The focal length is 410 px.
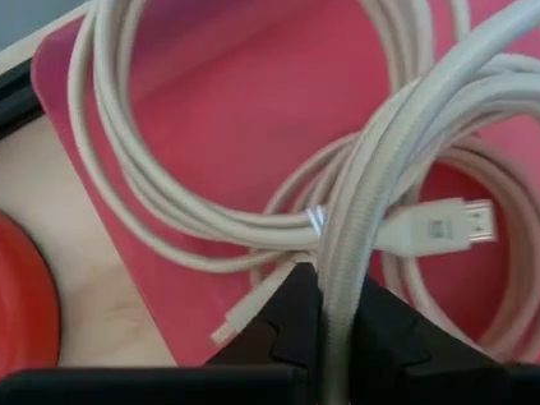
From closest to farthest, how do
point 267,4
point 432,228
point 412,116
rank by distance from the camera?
point 412,116, point 432,228, point 267,4

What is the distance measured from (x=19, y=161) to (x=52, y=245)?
0.171 ft

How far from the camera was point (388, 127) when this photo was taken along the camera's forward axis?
84 mm

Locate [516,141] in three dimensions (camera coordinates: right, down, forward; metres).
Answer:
(0.121, -0.030, 0.197)

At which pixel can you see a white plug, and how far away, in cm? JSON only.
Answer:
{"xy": [441, 222], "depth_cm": 14.6}

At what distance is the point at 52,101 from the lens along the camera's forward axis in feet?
0.596

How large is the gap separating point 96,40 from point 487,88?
0.443 feet

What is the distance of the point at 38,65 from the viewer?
7.11 inches

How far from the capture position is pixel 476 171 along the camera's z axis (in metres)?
0.192

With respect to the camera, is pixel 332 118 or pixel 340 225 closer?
pixel 340 225

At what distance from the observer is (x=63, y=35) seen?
7.10 inches

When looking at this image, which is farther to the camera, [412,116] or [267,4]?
[267,4]

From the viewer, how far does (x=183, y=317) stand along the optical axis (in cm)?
18.2

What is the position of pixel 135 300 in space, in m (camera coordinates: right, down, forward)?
(-0.073, 0.054, 0.228)

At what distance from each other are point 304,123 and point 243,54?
0.173 ft

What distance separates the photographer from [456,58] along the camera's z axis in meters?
0.083

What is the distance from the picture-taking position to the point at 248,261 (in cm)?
16.7

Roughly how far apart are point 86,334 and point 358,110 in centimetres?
19.4

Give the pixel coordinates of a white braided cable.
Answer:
[351,236]
